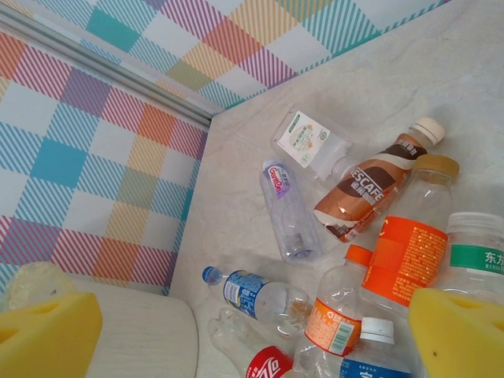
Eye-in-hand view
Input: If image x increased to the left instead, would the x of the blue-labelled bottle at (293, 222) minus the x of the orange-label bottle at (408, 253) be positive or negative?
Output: positive
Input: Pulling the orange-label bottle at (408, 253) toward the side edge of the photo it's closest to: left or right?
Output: right
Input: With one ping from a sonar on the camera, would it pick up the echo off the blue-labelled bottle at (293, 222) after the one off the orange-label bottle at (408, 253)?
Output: yes
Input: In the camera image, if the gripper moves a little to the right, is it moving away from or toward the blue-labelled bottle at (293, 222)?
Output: toward
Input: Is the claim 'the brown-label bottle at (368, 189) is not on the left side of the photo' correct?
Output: yes
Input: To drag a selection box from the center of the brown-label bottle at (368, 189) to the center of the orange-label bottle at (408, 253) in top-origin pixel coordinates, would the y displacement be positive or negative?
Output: positive
